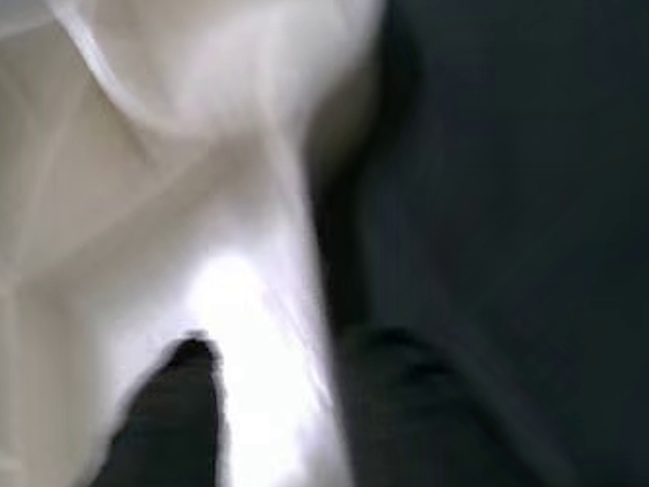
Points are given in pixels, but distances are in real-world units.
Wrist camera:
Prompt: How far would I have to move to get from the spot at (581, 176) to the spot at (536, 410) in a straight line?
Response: 4.1 cm

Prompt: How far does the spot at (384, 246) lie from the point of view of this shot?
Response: 14.1 cm

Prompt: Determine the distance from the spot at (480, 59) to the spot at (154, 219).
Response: 6.6 cm

